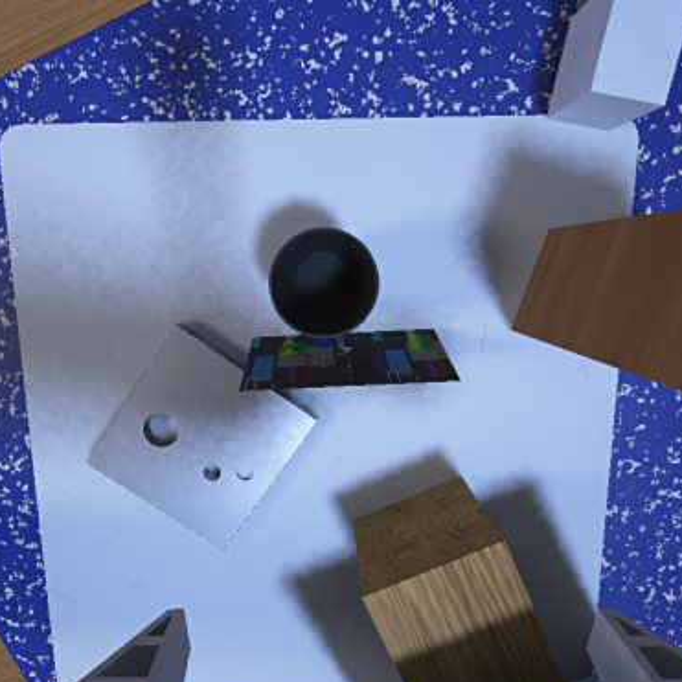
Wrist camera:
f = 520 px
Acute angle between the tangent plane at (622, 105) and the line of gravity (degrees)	2 deg
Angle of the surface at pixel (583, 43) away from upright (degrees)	0 deg
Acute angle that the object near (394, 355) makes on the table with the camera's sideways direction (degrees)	2 deg
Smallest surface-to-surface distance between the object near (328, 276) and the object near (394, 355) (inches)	0.5 inches
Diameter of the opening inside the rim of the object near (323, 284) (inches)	1.7 inches
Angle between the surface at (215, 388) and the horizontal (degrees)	0 deg
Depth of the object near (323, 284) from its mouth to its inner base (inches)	2.2 inches
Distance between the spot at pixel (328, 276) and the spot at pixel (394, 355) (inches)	2.2 inches
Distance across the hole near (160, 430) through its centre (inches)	0.7 inches
